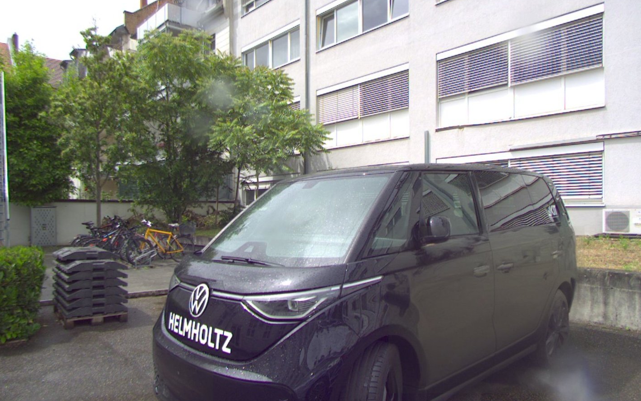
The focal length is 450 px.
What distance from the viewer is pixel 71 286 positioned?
550cm

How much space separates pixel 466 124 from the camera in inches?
526

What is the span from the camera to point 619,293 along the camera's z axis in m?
5.89

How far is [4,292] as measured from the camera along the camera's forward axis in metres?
4.79

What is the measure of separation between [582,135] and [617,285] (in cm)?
627

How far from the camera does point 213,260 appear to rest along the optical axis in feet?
10.9

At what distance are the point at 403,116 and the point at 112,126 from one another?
9.48 metres

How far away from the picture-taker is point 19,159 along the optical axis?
1536cm

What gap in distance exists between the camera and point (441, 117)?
1399cm

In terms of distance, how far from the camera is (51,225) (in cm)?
1581

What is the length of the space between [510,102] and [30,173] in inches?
623

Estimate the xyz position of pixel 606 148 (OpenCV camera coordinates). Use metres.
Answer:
(6.51, -1.14, 10.94)

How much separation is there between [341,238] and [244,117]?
34.2 ft

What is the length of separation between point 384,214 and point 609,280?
179 inches

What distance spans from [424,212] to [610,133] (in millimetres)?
9738

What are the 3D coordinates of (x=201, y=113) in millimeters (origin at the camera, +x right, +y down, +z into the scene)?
(-3968, -2782, 14658)

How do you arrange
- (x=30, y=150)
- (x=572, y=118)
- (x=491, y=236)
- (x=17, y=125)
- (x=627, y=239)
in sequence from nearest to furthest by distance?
(x=491, y=236) → (x=627, y=239) → (x=572, y=118) → (x=30, y=150) → (x=17, y=125)

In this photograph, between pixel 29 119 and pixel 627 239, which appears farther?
pixel 29 119

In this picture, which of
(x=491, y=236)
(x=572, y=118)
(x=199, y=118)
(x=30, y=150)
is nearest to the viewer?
(x=491, y=236)

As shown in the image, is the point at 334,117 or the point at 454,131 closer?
the point at 454,131

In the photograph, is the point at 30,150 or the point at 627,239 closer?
the point at 627,239

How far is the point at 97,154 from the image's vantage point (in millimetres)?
13562

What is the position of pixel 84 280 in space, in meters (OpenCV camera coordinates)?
(-3.10, 1.01, 5.61)
